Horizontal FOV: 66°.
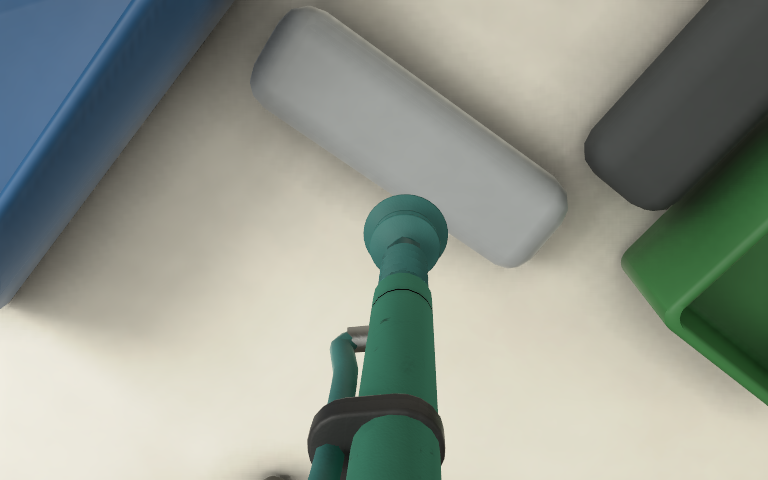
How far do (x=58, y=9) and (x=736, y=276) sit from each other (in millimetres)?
497

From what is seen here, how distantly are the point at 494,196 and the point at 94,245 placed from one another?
0.994ft

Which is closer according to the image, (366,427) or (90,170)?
(366,427)

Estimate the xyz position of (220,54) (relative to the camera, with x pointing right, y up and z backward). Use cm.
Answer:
(-10.9, 12.4, -39.6)

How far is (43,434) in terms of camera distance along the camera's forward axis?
524 millimetres

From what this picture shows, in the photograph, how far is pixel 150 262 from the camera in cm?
45.5

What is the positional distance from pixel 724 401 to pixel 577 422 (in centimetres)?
11.6

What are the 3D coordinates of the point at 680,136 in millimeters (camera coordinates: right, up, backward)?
(175, 61, -350)

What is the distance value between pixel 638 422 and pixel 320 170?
328 millimetres

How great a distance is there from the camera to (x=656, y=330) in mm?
454

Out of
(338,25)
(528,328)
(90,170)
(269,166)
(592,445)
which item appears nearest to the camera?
(338,25)

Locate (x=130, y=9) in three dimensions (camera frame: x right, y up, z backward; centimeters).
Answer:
(-11.3, 10.3, -26.4)

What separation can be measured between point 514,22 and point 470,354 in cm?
24.8

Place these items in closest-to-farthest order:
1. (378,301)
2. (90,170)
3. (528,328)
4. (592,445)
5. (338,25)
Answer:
1. (378,301)
2. (338,25)
3. (90,170)
4. (528,328)
5. (592,445)

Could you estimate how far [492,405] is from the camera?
1.598 ft

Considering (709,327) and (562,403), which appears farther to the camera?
(562,403)

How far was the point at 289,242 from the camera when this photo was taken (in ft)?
1.45

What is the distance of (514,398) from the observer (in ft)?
1.59

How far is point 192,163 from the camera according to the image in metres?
0.42

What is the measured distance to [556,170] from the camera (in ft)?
1.35

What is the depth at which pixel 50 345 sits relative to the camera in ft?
1.60

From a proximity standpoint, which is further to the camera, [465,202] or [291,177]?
[291,177]

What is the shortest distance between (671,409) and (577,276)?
146 mm
